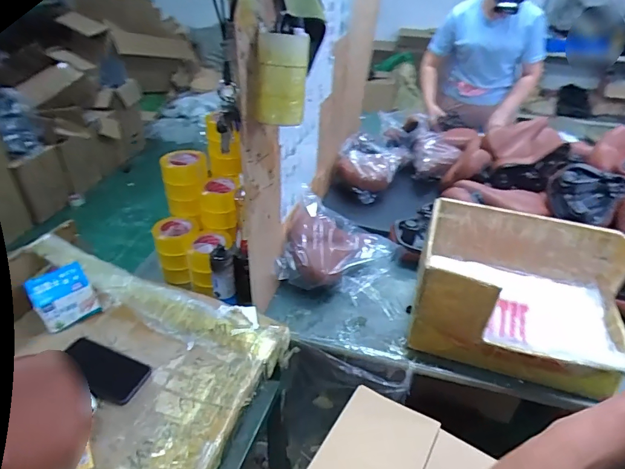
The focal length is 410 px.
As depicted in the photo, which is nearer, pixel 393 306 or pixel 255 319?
pixel 255 319

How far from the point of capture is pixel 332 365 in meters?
0.909

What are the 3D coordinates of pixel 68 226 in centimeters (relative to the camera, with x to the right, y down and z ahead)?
(-52.7, -1.8, 89.5)

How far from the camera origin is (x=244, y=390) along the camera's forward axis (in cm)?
71.9

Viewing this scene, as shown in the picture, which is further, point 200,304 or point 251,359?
point 200,304

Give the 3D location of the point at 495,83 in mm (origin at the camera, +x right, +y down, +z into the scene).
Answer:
(797, -660, 1806)

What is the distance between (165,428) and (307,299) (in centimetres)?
43.9

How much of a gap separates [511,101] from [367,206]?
993 mm

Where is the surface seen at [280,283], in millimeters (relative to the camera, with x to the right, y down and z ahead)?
(-78, 117, 994)

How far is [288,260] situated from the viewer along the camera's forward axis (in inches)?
39.06

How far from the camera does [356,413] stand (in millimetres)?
683

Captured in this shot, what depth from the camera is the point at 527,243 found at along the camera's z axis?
38.55 inches

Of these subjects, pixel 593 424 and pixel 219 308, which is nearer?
pixel 593 424

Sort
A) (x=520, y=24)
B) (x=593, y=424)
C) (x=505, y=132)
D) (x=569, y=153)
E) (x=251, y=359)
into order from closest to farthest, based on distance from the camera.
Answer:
(x=593, y=424) → (x=251, y=359) → (x=569, y=153) → (x=505, y=132) → (x=520, y=24)

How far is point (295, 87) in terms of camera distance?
0.670 metres

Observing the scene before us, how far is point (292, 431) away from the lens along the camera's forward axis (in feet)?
3.639

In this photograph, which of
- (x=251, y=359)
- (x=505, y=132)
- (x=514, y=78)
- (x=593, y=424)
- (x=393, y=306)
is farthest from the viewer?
(x=514, y=78)

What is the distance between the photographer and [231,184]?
1.068 m

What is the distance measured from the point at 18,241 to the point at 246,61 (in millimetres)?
2359

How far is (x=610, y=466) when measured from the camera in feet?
1.070

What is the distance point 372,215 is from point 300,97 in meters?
0.647

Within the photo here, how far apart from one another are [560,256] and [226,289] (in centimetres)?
77.4

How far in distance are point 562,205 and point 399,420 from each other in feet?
2.414
